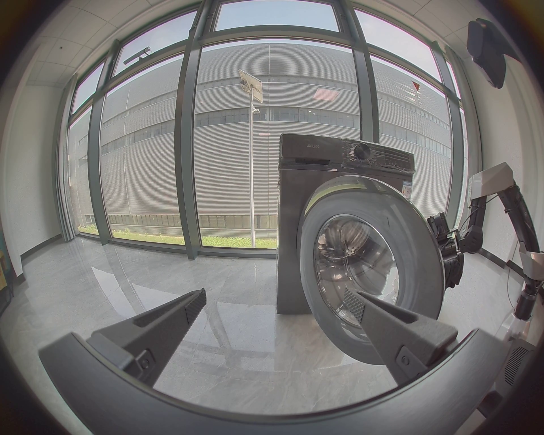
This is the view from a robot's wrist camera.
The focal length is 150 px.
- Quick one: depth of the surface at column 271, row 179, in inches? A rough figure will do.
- That's 45 in.
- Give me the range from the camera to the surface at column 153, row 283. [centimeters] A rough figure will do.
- Approximately 84 cm.
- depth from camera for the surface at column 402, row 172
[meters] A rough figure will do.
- It's 0.46 m away.
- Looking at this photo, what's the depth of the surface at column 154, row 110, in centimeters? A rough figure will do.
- 95 cm from the camera.
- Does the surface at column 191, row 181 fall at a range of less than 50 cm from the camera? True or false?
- false
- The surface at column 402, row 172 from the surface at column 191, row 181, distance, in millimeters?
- Approximately 1372 mm.
